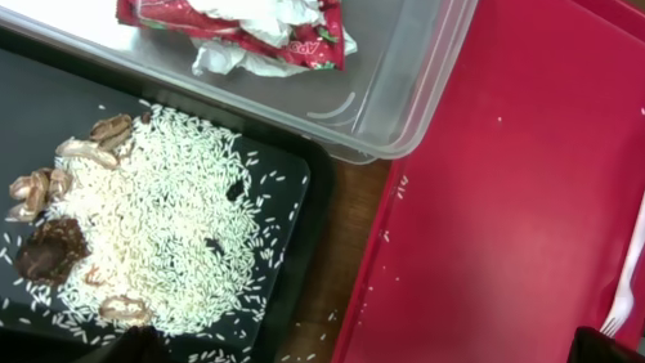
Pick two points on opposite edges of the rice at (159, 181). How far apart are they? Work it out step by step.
Physical size ≈ 12.8 cm
Edge pixels: (141, 299), (171, 109)
Size in the image = √((171 − 141)² + (299 − 109)²) = 192 px
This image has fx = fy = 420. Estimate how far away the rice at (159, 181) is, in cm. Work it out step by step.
Distance from the camera = focal length × physical size / size in the image = 420 × 12.8 / 192 = 28.0 cm
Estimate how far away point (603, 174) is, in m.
0.38
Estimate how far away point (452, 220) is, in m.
0.34
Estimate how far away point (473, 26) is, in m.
0.33
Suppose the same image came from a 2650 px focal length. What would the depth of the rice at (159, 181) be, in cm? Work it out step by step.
Distance from the camera = focal length × physical size / size in the image = 2650 × 12.8 / 192 = 176.7 cm
